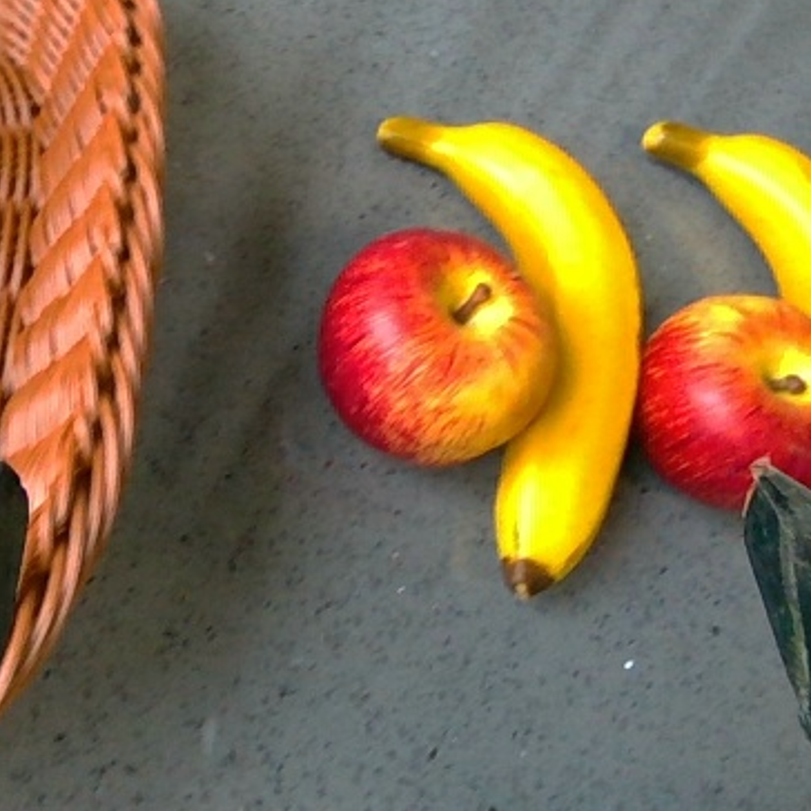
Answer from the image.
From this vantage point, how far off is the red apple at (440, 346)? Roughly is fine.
About 25 centimeters.

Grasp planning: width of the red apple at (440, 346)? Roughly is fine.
Somewhere near 7 centimeters.

